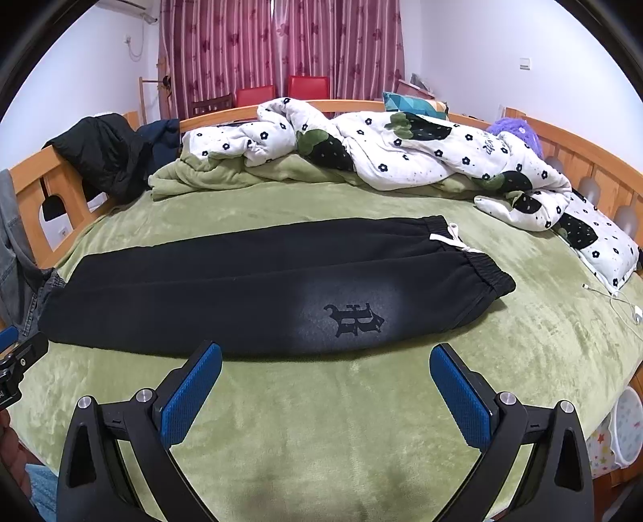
Find the depth of the green blanket @ (342, 421). Measure in centimeters.

22.9

What's the z-distance of the spot at pixel (425, 158) from the camera, in centimeters?

64.4

I need to know: is the spot at pixel (441, 350) nearer the camera than the spot at pixel (333, 292) is? Answer yes or no.

yes

